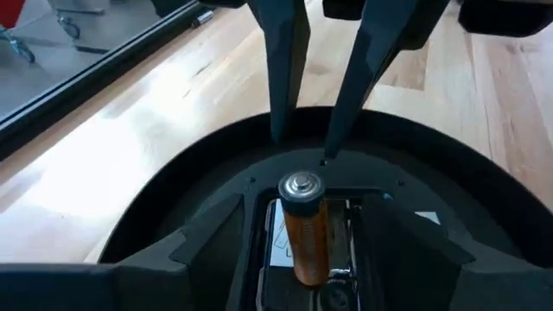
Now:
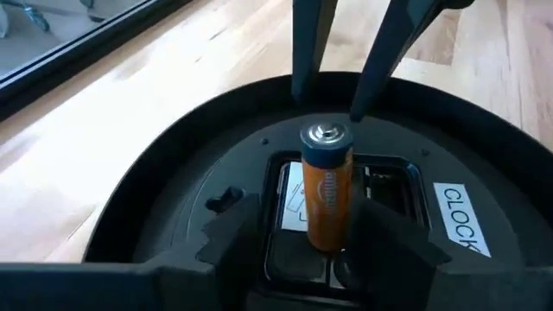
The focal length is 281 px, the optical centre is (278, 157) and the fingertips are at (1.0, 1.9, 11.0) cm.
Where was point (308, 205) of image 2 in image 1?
[293, 246]
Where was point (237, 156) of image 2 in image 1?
[226, 196]
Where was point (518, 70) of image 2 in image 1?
[483, 91]
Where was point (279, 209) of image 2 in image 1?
[267, 246]
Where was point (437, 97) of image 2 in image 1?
[410, 126]
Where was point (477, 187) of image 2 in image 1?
[447, 214]
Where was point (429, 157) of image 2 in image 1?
[404, 187]
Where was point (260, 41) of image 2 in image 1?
[244, 75]
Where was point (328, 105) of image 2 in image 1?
[311, 137]
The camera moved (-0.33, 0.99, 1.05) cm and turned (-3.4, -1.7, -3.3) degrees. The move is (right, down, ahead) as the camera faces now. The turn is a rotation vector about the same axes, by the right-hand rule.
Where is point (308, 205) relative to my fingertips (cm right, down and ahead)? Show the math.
In image 1: (293, 246)
Lens distortion: small
Corrected for the turn = (293, 246) rotated by (3.4, 1.7, 3.3) degrees = (296, 229)
Shift in y = 229 - 205 = 24 px
Pixels from centre = 229 - 157 = 72 px
Depth = (focal length · move down - pixels from centre · move ahead) / shift = (281 · 0.99 - 72 · 1.05) / 24 = (278.19 - 75.6) / 24 = 202.59 / 24 = 8.4 cm
Right of the camera = (x - centre x) · depth / focal length = (308 - 278) · 8.4 / 281 = 0.9 cm
Down from the camera = (y - centre y) · depth / focal length = (205 - 157) · 8.4 / 281 = 1.4 cm
From the fingertips = (right, down, depth) - fingertips = (0.9, 1.4, 8.4) - (1.0, 1.9, 11.0) = (-0.1, -0.5, -2.6) cm
If I closed now, would that point be between the fingertips? maybe
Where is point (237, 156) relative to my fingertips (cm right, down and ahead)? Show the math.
In image 1: (226, 196)
Lens distortion: small
Corrected for the turn = (226, 196) rotated by (3.4, 1.7, 3.3) degrees = (233, 176)
Shift in y = 176 - 156 = 20 px
Pixels from centre = 176 - 157 = 19 px
Depth = (focal length · move down - pixels from centre · move ahead) / shift = (281 · 0.99 - 19 · 1.05) / 20 = (278.19 - 19.95) / 20 = 258.24 / 20 = 12.9 cm
Right of the camera = (x - centre x) · depth / focal length = (237 - 278) · 12.9 / 281 = -1.9 cm
Down from the camera = (y - centre y) · depth / focal length = (156 - 157) · 12.9 / 281 = 0.0 cm
From the fingertips = (right, down, depth) - fingertips = (-1.9, 0.0, 12.9) - (1.0, 1.9, 11.0) = (-2.9, -1.9, 1.9) cm
If I closed now, would that point be between the fingertips? no
